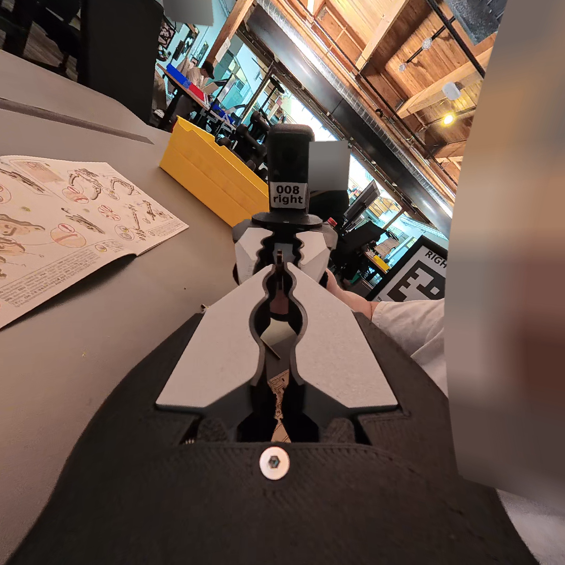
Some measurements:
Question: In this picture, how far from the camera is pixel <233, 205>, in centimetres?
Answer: Roughly 53.6 cm.

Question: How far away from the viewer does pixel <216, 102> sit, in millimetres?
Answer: Around 3969 mm.

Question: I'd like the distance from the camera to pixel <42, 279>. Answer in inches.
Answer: About 6.6 in.

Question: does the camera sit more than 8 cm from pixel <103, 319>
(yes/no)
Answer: Yes.

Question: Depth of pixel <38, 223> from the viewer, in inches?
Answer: Somewhere near 7.5 in.

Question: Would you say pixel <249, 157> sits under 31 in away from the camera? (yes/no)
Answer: No.

